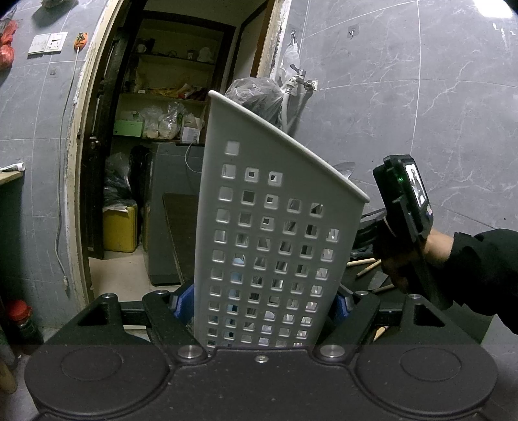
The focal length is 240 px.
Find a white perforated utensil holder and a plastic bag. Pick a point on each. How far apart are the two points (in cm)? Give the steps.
White perforated utensil holder: at (279, 215), depth ≈ 10.7 cm
Plastic bag: at (259, 95), depth ≈ 70.9 cm
Offset in the image plane ≈ 41.2 cm
Depth offset = 70.9 - 10.7 = 60.2 cm
Straight-line distance = √(offset in the image plane² + depth offset²) = √(41.2² + 60.2²) = 72.9 cm
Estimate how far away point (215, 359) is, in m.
0.058
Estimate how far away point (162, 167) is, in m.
1.180
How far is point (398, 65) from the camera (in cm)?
47.9
